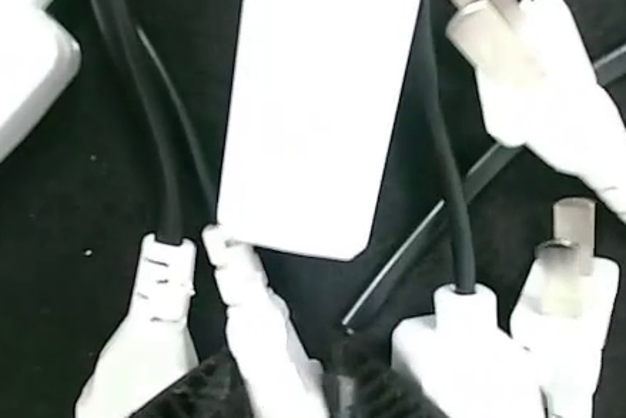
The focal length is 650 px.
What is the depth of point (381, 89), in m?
0.086
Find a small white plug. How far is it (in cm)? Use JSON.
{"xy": [281, 375], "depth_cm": 11.4}
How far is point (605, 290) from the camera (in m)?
0.116
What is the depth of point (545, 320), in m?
0.117
